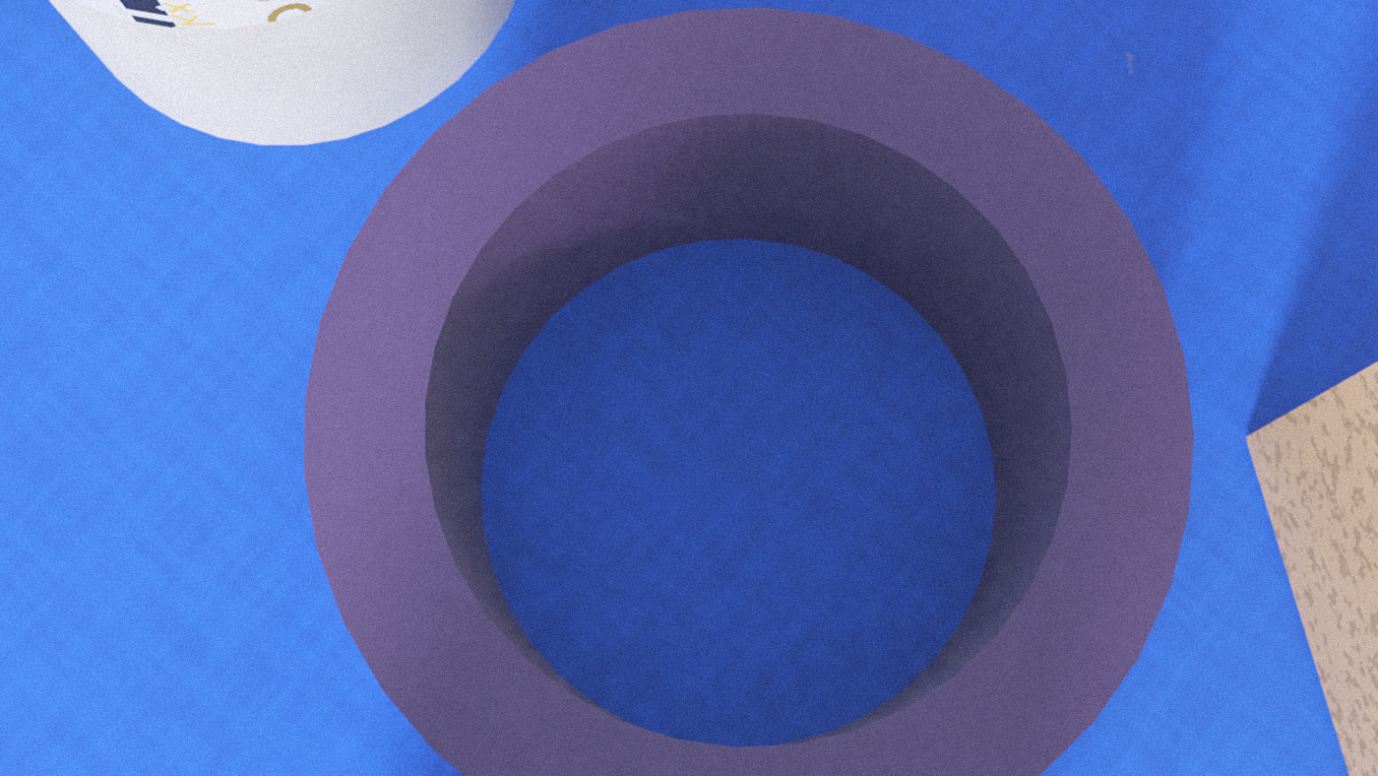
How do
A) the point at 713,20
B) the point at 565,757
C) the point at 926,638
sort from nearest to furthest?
the point at 565,757 < the point at 713,20 < the point at 926,638

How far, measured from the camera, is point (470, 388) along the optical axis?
0.210 m

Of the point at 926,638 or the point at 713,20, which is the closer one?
the point at 713,20

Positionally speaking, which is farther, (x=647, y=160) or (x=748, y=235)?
(x=748, y=235)

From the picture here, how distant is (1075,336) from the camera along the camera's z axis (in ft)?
0.601

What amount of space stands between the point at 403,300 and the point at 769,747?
0.222 feet

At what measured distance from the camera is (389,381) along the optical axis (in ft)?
0.599

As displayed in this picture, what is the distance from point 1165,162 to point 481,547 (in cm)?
12.0

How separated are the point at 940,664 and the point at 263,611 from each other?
97mm

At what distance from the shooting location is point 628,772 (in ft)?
0.565

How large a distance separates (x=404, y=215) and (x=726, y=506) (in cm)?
6.9

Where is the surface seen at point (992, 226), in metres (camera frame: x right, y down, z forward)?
(0.037, -0.020, 0.187)

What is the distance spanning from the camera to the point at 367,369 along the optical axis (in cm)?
18.3

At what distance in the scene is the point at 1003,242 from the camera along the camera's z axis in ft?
0.613

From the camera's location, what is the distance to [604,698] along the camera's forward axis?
0.221m

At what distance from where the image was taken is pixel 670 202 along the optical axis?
0.217 meters

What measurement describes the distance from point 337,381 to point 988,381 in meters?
0.092

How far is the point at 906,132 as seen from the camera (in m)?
0.189

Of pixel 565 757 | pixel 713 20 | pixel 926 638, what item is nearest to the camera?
pixel 565 757

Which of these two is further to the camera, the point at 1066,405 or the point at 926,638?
the point at 926,638

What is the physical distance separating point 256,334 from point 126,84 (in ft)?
0.148

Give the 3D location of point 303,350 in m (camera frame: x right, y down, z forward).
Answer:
(-0.058, -0.006, 0.233)

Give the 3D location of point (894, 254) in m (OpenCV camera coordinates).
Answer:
(0.029, -0.019, 0.221)
